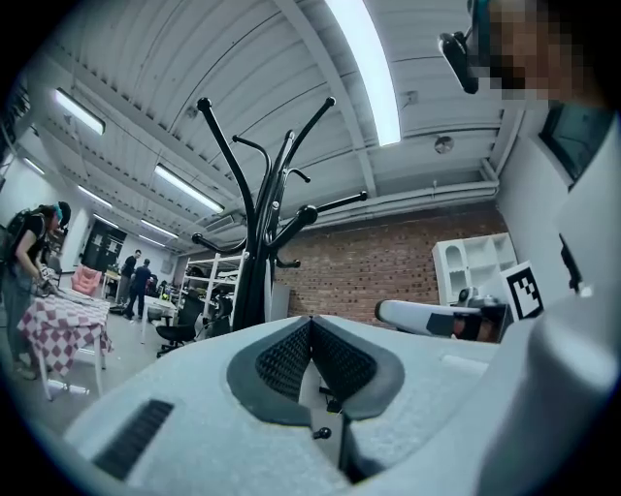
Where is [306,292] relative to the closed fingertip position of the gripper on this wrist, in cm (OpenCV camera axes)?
(-7.6, 71.1, 212.5)

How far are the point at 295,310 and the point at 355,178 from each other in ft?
7.131

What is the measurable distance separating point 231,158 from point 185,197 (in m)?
3.462

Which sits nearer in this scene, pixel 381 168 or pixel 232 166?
pixel 232 166

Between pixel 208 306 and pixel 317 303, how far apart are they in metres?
2.147

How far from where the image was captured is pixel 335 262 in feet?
7.215

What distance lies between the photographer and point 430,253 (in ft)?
5.240

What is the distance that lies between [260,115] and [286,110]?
0.931ft

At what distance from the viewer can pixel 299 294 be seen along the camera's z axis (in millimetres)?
2267

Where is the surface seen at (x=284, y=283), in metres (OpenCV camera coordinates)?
(-0.446, 0.695, 2.481)

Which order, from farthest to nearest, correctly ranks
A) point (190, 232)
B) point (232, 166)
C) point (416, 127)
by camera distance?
point (190, 232)
point (416, 127)
point (232, 166)

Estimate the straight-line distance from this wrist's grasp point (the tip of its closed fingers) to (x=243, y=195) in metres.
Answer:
0.210

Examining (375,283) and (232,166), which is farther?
(375,283)

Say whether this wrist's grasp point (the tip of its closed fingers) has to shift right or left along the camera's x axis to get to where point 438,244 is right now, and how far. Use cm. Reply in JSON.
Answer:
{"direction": "right", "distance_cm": 141.9}

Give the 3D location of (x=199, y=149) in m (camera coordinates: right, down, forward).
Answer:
(-1.513, -1.285, 1.510)

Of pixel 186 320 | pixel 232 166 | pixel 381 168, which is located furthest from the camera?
pixel 186 320

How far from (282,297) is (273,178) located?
2101 millimetres

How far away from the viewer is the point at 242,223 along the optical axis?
2.843 meters

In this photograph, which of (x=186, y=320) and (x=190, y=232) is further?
(x=190, y=232)

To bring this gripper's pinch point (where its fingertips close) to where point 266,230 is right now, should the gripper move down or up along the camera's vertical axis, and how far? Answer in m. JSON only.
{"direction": "up", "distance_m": 0.076}

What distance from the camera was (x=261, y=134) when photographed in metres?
1.384

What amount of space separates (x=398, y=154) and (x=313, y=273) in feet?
6.668

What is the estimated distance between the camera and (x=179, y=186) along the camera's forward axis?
1.620m

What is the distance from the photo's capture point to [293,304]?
224.1 centimetres

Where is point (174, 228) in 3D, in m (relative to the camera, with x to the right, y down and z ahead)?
(-4.369, -0.496, 3.697)

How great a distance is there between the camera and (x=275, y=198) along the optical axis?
0.266 m

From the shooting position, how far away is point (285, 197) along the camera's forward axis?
95.26 inches
